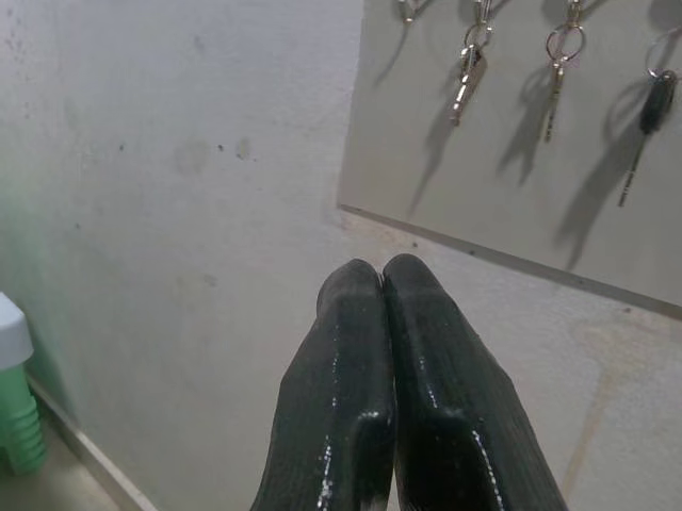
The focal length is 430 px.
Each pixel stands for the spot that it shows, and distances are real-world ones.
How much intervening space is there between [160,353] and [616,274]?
68.1 centimetres

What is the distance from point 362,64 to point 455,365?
364mm

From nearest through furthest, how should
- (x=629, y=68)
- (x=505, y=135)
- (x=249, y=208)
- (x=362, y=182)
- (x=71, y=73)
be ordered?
(x=629, y=68) → (x=505, y=135) → (x=362, y=182) → (x=249, y=208) → (x=71, y=73)

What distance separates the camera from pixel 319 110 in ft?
1.375

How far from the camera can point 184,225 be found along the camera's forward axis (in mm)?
599

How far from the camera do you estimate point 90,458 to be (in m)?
1.016

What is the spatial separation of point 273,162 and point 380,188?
5.52 inches

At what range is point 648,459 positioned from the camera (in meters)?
0.317

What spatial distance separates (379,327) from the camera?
0.230ft

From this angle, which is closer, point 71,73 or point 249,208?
point 249,208

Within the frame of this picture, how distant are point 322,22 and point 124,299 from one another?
0.604 meters

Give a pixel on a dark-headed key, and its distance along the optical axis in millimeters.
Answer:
(652, 101), 259 millimeters

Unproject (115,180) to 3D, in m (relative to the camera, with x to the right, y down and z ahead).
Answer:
(-0.363, -0.118, 0.689)

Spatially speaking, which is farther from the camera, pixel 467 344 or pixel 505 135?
pixel 505 135

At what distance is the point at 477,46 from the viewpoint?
1.027ft

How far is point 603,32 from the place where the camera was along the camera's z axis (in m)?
0.268

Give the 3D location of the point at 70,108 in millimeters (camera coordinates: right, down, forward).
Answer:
(-463, -250, 730)

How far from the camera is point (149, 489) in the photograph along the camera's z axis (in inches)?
35.09
